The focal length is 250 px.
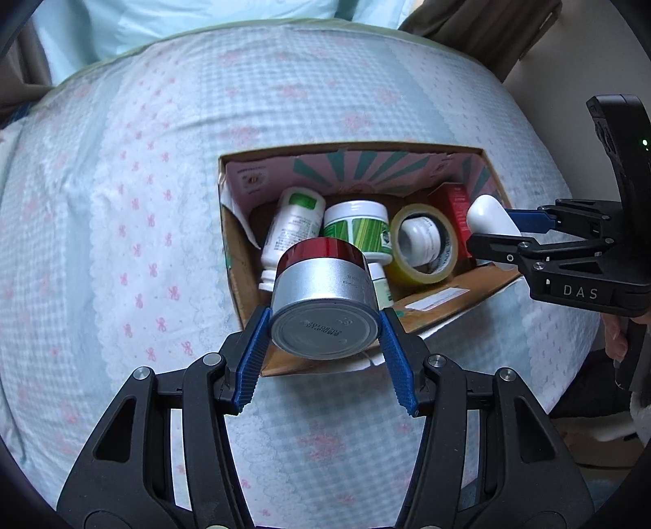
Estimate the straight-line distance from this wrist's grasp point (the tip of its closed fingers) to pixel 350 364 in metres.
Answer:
0.063

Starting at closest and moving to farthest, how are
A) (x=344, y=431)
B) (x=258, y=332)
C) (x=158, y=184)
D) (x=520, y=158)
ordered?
(x=258, y=332) < (x=344, y=431) < (x=158, y=184) < (x=520, y=158)

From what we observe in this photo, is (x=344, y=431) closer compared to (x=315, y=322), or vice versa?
(x=315, y=322)

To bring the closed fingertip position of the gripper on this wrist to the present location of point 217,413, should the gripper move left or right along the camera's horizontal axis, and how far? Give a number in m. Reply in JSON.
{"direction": "left", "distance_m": 0.030}

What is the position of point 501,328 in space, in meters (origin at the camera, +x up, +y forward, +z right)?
(-0.125, 0.311, 0.276)

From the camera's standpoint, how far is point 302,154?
0.207 m

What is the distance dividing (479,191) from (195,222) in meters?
0.360

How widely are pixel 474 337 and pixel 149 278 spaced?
42.5cm

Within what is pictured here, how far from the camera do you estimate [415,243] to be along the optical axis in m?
0.261

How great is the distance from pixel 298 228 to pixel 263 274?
2.14 inches

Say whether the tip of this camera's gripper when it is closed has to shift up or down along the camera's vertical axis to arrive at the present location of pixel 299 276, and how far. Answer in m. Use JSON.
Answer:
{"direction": "up", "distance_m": 0.023}

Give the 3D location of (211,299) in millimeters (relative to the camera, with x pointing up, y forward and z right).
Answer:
(-52, 241, -121)

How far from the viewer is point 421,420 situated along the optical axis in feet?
0.814

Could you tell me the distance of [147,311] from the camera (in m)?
0.219

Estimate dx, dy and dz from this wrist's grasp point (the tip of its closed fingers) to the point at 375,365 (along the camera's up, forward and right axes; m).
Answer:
(-0.052, 0.041, 0.037)

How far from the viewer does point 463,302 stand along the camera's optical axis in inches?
7.99

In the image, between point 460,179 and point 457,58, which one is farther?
point 457,58

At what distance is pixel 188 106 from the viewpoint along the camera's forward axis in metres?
0.294

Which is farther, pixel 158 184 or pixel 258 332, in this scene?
pixel 158 184

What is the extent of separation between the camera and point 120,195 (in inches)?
9.49

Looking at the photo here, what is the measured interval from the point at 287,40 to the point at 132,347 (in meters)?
0.577

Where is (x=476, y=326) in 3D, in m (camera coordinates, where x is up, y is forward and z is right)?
(-0.110, 0.303, 0.215)

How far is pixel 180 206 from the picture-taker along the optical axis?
25.9cm

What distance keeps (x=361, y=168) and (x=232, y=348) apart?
0.220 meters

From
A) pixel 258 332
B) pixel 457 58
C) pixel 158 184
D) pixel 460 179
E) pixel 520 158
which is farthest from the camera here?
pixel 457 58

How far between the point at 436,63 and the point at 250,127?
536 mm

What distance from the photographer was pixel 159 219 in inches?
9.79
